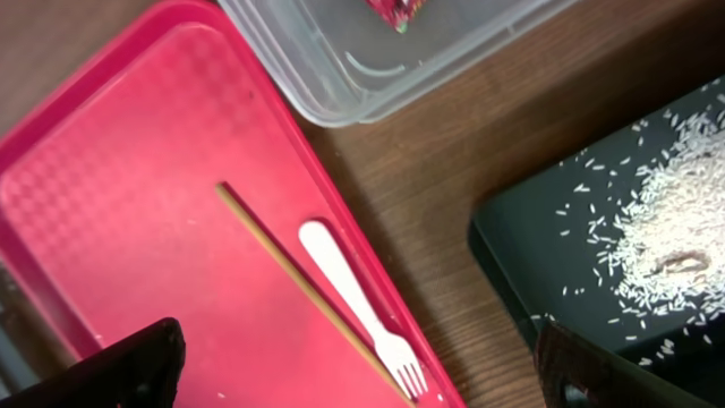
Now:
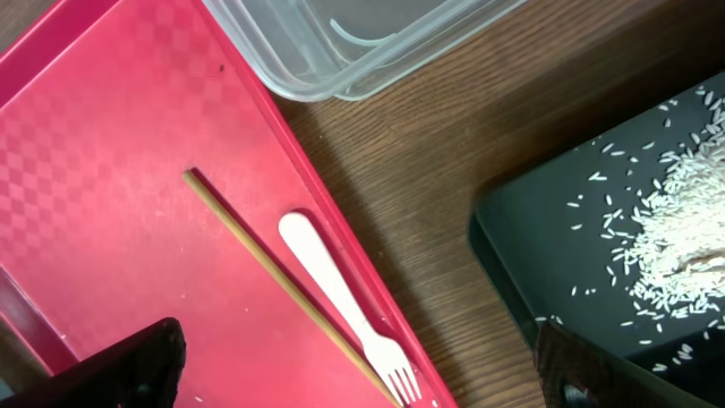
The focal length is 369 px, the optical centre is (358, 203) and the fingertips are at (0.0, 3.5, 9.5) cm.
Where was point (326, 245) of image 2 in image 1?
[342, 250]
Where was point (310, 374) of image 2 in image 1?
[326, 370]
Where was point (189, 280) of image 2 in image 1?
[216, 283]
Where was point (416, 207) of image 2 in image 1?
[421, 217]
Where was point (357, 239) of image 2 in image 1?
[370, 245]
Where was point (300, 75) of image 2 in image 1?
[327, 105]
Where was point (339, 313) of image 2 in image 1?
[353, 312]
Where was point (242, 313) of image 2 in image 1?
[263, 312]
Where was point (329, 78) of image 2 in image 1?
[351, 107]
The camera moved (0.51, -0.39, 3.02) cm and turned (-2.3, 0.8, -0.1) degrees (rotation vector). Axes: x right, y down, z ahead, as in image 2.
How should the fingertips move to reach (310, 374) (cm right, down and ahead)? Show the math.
Same point in image 1: (326, 370)
Lens distortion: small
With the camera's turn undone = (326, 370) rotated by (2.3, -0.8, 0.1) degrees = (321, 353)
Shift in y = 353 - 374 = -21 px
Pixels from centre = 353 - 203 = 150 px
Depth = (focal length * move down - pixels from centre * move ahead) / shift = (369 * (-0.39) - 150 * 3.02) / (-21) = (-143.91 - 453) / (-21) = -596.91 / (-21) = 28.4 cm
Right of the camera = (x - centre x) * depth / focal length = (310 - 358) * 28.4 / 369 = -3.7 cm
Down from the camera = (y - centre y) * depth / focal length = (374 - 203) * 28.4 / 369 = 13.2 cm
Offset = (right, down, depth) - fingertips = (-3.7, 13.2, 28.4) - (0.0, 3.5, 9.5) = (-3.7, 9.7, 18.9) cm
Would closing now pinch that exact spot? no
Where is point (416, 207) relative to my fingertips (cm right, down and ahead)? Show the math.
Same point in image 1: (421, 217)
Lens distortion: small
With the camera's turn undone = (421, 217) rotated by (2.3, -0.8, 0.1) degrees = (416, 202)
Shift in y = 202 - 207 = -5 px, too small to triangulate
Estimated depth: about 23.6 cm
Right of the camera = (x - centre x) * depth / focal length = (416 - 358) * 23.6 / 369 = 3.7 cm
Down from the camera = (y - centre y) * depth / focal length = (207 - 203) * 23.6 / 369 = 0.3 cm
Offset = (right, down, depth) - fingertips = (3.7, 0.3, 23.6) - (0.0, 3.5, 9.5) = (3.7, -3.2, 14.1) cm
Would closing now pinch that exact spot? no
